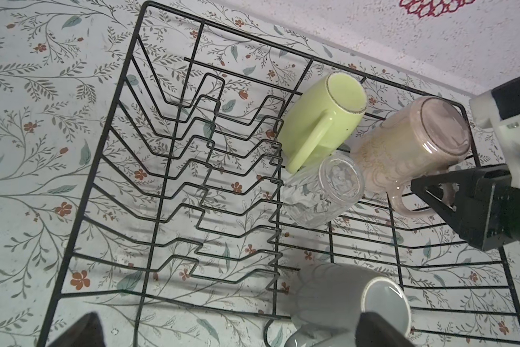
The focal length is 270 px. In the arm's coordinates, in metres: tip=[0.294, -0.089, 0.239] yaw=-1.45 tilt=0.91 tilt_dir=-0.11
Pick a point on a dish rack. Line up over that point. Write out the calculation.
Dish rack: pixel (188, 250)
Spot straight below the gripper: (178, 308)
Error right in the picture ≈ 0.005 m
Error up in the picture ≈ 0.058 m
Picture right, in the arm's axes = (cos(yaw), sin(yaw)) = (cos(-1.45), sin(-1.45)) = (0.121, -0.993)
Picture up, in the arm's axes = (-sin(yaw), cos(yaw)) = (0.993, 0.121)
Move = error right × picture right + error up × picture up = 0.005 × (0.121, -0.993) + 0.058 × (0.993, 0.121) = (0.058, 0.002) m
New position = tip + move = (0.294, -0.089) + (0.058, 0.002) = (0.352, -0.087) m
Distance to move = √(0.058² + 0.002²) = 0.058 m
Already lined up (within 0.02 m)? 0.058 ≥ 0.02, so no
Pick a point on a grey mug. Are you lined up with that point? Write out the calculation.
Grey mug: pixel (333, 291)
Spot straight below the gripper: (178, 308)
Error right in the picture ≈ 0.137 m
Error up in the picture ≈ 0.015 m
Picture right, in the arm's axes = (cos(yaw), sin(yaw)) = (cos(-1.45), sin(-1.45)) = (0.121, -0.993)
Picture up, in the arm's axes = (-sin(yaw), cos(yaw)) = (0.993, 0.121)
Move = error right × picture right + error up × picture up = 0.137 × (0.121, -0.993) + 0.015 × (0.993, 0.121) = (0.031, -0.134) m
New position = tip + move = (0.294, -0.089) + (0.031, -0.134) = (0.325, -0.223) m
Distance to move = √(0.031² + (-0.134)²) = 0.138 m
Lined up (within 0.02 m)? 0.138 ≥ 0.02, so no
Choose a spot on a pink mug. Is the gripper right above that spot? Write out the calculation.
Pink mug: pixel (419, 141)
Spot straight below the gripper: (178, 308)
Error right in the picture ≈ 0.239 m
Error up in the picture ≈ 0.159 m
Picture right, in the arm's axes = (cos(yaw), sin(yaw)) = (cos(-1.45), sin(-1.45)) = (0.121, -0.993)
Picture up, in the arm's axes = (-sin(yaw), cos(yaw)) = (0.993, 0.121)
Move = error right × picture right + error up × picture up = 0.239 × (0.121, -0.993) + 0.159 × (0.993, 0.121) = (0.187, -0.218) m
New position = tip + move = (0.294, -0.089) + (0.187, -0.218) = (0.481, -0.307) m
Distance to move = √(0.187² + (-0.218)²) = 0.287 m
Lined up (within 0.02 m)? 0.287 ≥ 0.02, so no
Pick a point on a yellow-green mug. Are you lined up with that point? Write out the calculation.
Yellow-green mug: pixel (325, 116)
Spot straight below the gripper: (178, 308)
Error right in the picture ≈ 0.135 m
Error up in the picture ≈ 0.184 m
Picture right, in the arm's axes = (cos(yaw), sin(yaw)) = (cos(-1.45), sin(-1.45)) = (0.121, -0.993)
Picture up, in the arm's axes = (-sin(yaw), cos(yaw)) = (0.993, 0.121)
Move = error right × picture right + error up × picture up = 0.135 × (0.121, -0.993) + 0.184 × (0.993, 0.121) = (0.199, -0.112) m
New position = tip + move = (0.294, -0.089) + (0.199, -0.112) = (0.493, -0.201) m
Distance to move = √(0.199² + (-0.112)²) = 0.228 m
Lined up (within 0.02 m)? 0.228 ≥ 0.02, so no
